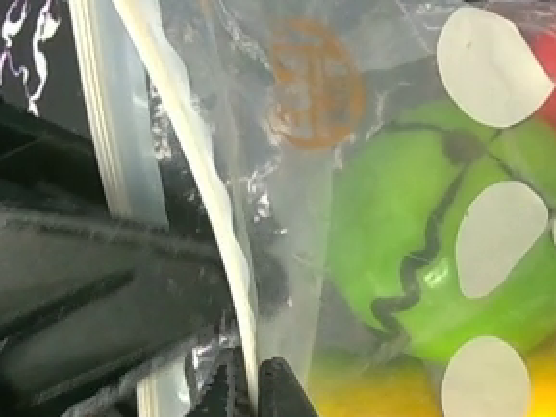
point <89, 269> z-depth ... 6.2 in.
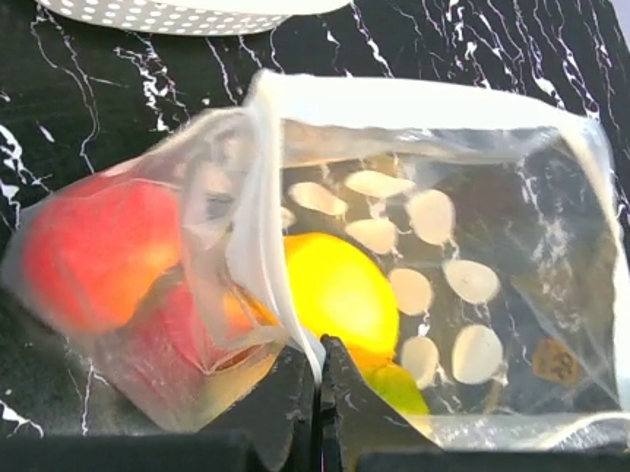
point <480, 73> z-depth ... 20.9 in.
